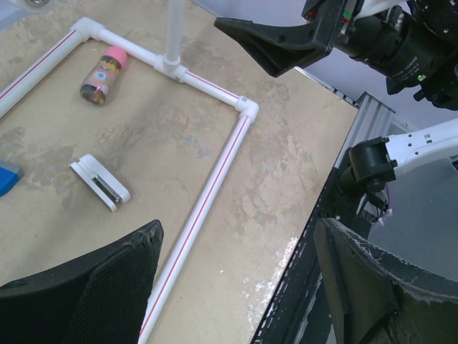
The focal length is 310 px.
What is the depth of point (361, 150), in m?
0.554
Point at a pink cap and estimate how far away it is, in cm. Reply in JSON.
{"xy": [114, 51], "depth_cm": 59.4}
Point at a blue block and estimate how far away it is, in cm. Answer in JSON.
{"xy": [0, 175], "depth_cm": 46.0}
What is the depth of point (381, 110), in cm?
80.7
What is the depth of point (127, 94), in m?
0.607
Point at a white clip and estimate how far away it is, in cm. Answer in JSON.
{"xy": [94, 175], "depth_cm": 49.5}
